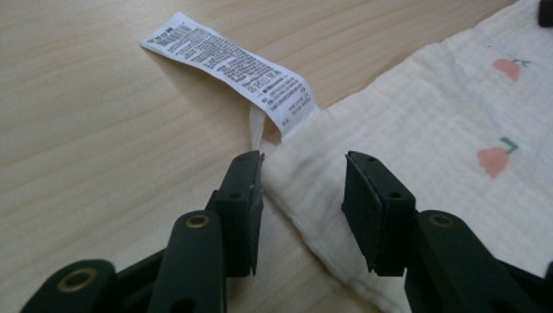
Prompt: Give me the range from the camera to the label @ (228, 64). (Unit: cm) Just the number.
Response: 13.5

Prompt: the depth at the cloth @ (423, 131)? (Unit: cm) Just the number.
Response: 14.6

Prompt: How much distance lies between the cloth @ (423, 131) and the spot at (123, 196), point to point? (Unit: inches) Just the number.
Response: 5.6

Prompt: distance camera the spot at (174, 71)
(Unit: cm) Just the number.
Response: 13.5

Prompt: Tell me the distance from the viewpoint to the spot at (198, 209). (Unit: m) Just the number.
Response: 0.107

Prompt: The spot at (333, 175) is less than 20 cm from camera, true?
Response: Yep.

